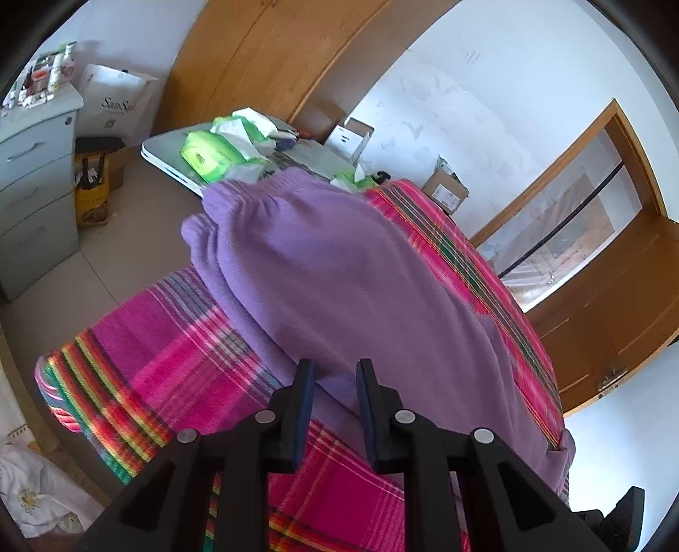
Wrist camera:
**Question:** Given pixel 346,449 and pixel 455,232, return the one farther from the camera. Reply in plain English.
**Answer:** Pixel 455,232, I'd say.

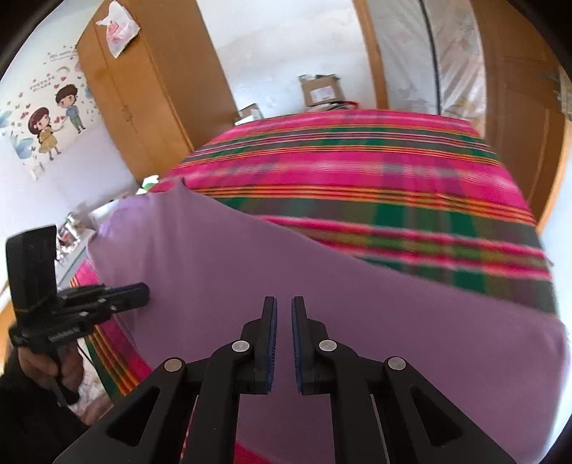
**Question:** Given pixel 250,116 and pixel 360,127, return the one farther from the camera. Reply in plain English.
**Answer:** Pixel 250,116, I'd say.

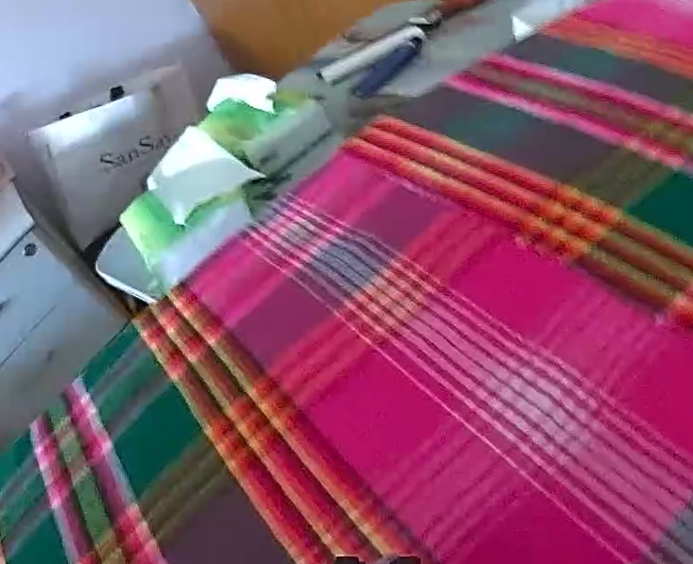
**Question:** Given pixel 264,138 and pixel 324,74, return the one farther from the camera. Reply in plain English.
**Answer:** Pixel 324,74, I'd say.

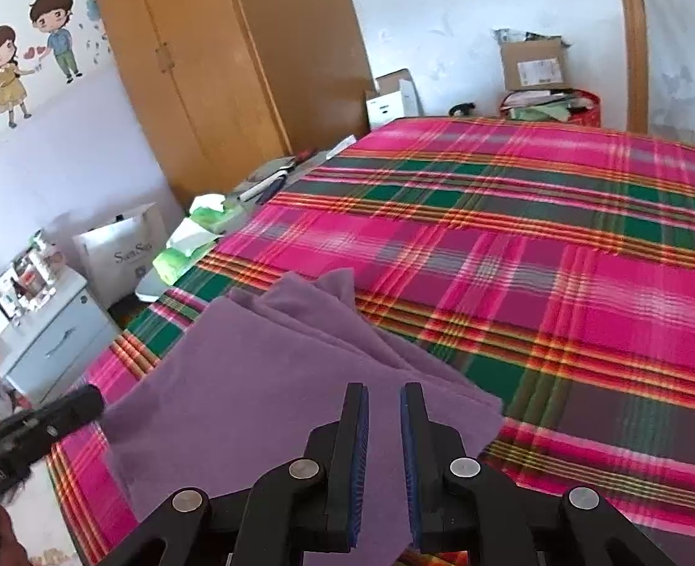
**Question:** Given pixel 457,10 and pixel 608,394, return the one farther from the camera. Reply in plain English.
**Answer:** Pixel 457,10, I'd say.

